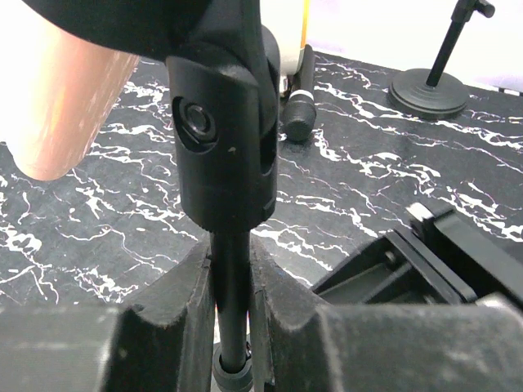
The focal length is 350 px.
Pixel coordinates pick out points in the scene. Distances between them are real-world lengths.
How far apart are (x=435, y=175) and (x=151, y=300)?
0.449 metres

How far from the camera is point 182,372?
2.18 inches

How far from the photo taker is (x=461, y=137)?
19.70 inches

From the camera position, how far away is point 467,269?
143mm

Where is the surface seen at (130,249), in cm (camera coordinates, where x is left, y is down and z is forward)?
(14.5, 5.9, 37.8)

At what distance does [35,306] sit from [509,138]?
59.7cm

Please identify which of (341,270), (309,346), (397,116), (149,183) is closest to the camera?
(309,346)

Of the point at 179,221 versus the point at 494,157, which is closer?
the point at 179,221

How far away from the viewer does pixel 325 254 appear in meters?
0.379

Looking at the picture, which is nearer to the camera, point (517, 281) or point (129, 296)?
point (517, 281)

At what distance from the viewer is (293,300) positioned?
7.9cm

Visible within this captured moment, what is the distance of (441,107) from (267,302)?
53.6 centimetres

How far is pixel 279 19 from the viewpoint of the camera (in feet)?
1.402

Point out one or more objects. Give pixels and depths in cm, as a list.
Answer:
- pole [232, 298]: 10.9 cm
- black mic clip [224, 138]: 7.6 cm

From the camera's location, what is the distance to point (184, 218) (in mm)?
407

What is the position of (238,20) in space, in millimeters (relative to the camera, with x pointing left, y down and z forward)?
(4, -33, 66)

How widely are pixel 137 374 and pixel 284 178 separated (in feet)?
1.356

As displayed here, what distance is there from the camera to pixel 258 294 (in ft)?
0.282
